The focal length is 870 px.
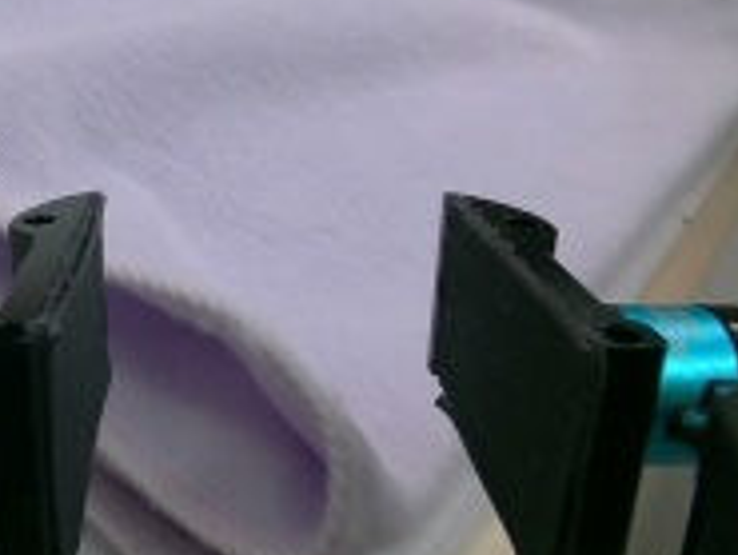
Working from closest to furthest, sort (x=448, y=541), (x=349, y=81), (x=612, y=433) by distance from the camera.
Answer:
(x=612, y=433) → (x=448, y=541) → (x=349, y=81)

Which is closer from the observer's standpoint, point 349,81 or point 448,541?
point 448,541

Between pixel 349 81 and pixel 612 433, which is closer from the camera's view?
pixel 612 433

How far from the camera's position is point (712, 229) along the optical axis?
31.7cm

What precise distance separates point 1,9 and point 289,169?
7.6cm

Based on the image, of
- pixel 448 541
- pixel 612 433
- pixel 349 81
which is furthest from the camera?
pixel 349 81

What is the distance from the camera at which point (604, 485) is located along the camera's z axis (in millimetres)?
77

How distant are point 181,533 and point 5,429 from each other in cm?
6.3

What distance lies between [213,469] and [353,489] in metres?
0.021

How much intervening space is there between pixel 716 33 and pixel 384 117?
0.616 feet

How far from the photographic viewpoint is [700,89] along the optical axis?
33.9 cm

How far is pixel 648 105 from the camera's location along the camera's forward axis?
315 mm

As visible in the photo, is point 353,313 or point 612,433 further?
point 353,313

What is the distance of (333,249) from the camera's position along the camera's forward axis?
191mm

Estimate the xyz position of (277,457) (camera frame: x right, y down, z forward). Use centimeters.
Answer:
(-1.3, 2.5, 12.3)

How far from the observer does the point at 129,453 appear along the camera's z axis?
118mm

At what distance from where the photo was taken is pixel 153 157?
180 millimetres

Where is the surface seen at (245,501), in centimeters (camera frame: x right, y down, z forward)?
(-1.7, 3.0, 11.9)

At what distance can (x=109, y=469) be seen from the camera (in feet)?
0.398

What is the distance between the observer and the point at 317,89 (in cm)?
22.7

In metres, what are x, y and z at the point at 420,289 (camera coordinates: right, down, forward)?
(0.010, 0.002, 0.195)

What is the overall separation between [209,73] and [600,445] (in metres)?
0.152

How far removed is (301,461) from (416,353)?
6.0cm
